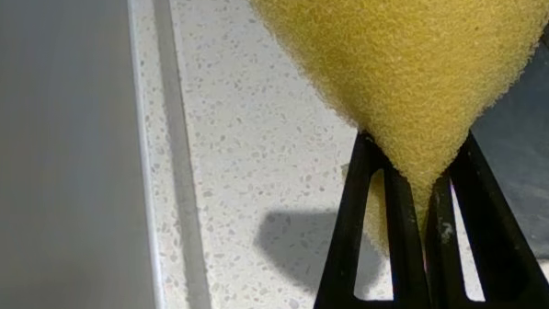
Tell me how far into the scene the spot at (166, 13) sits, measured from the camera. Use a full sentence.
From the viewpoint of this photo, the spot at (166, 13) is 0.410 meters away.
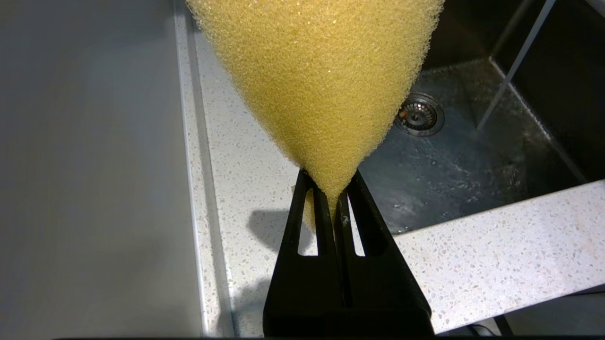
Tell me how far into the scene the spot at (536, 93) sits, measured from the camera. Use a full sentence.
From the viewpoint of this photo, the spot at (536, 93) is 0.625 meters away.
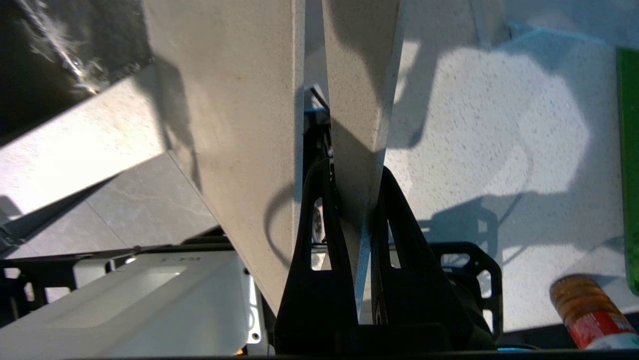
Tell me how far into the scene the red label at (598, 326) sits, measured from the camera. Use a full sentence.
From the viewpoint of this photo, the red label at (598, 326) is 0.406 meters away.
